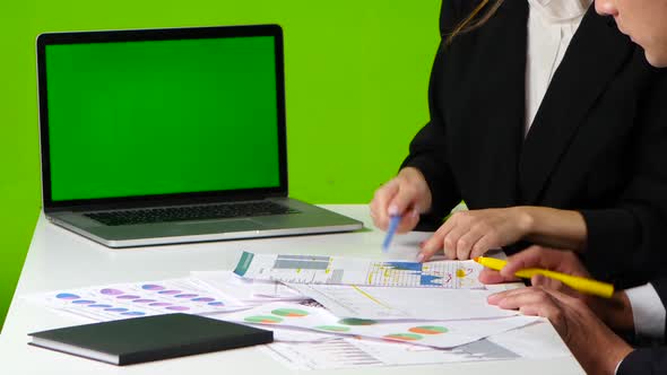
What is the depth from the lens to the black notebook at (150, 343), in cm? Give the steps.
Edge pixels: (29, 343), (272, 332)
True span across the view: about 26.3 cm
Span in pixels = sqrt((272 - 29)^2 + (343 - 332)^2) = 243 px
Focal length: about 1970 px
Distance = focal length * true span / span in pixels = 1970 * 26.3 / 243 = 213.2 cm
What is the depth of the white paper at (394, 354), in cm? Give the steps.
Edge pixels: (275, 358), (507, 348)
True span across the view: about 25.0 cm
Span in pixels = sqrt((507 - 275)^2 + (358 - 348)^2) = 232 px
Distance = focal length * true span / span in pixels = 1970 * 25.0 / 232 = 212.3 cm
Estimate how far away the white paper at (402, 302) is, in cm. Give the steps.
Edge pixels: (288, 283), (515, 313)
True span across the view: about 26.4 cm
Span in pixels = sqrt((515 - 288)^2 + (313 - 283)^2) = 229 px
Distance = focal length * true span / span in pixels = 1970 * 26.4 / 229 = 227.1 cm
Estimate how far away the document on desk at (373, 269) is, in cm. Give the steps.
Edge pixels: (235, 266), (478, 277)
True span across the view: about 29.6 cm
Span in pixels = sqrt((478 - 235)^2 + (277 - 266)^2) = 243 px
Distance = focal length * true span / span in pixels = 1970 * 29.6 / 243 = 240.0 cm
